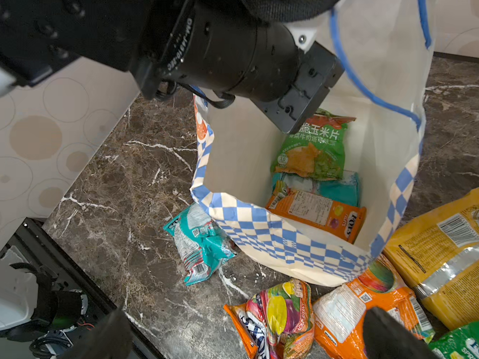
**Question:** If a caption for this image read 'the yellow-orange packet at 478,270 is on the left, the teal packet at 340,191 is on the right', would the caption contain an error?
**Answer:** Yes.

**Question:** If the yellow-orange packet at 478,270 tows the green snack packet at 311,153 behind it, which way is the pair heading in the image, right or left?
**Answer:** Right.

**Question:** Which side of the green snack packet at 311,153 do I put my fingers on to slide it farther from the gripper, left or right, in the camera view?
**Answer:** Left.

